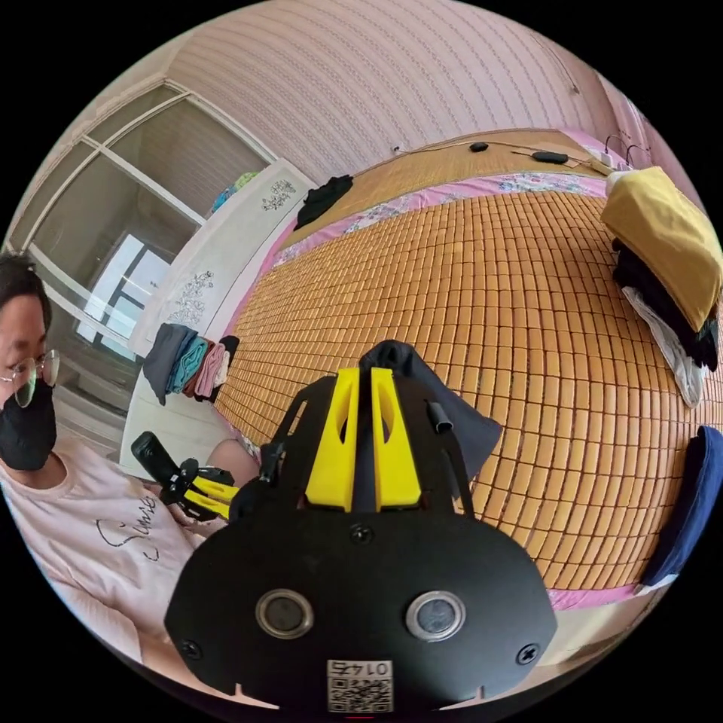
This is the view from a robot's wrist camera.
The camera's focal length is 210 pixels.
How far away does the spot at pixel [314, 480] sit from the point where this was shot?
About 6.2 centimeters
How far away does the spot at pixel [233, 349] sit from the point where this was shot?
About 74.7 centimeters
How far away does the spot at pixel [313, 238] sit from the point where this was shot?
About 83.2 centimeters
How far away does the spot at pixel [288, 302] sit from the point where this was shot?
About 64.4 centimeters
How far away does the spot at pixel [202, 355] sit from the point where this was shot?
About 64.3 centimeters
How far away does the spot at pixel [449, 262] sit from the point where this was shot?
About 35.1 centimeters
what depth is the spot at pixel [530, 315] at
About 23.6 centimeters
